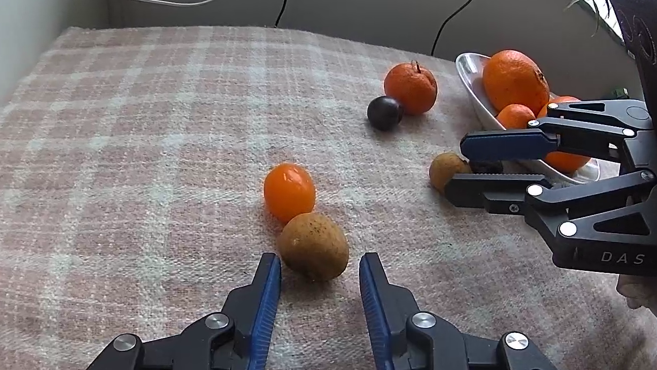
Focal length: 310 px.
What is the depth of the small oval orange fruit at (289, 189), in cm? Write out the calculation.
Real span ≈ 2.4 cm
Opposite edges: (265, 201), (311, 180)
Span in pixels = sqrt((311 - 265)^2 + (201 - 180)^2) = 51 px
Depth = focal length * real span / span in pixels = 310 * 2.4 / 51 = 14.6 cm
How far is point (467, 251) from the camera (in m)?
0.160
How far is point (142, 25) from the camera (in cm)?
35.6
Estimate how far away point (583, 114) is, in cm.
13.9
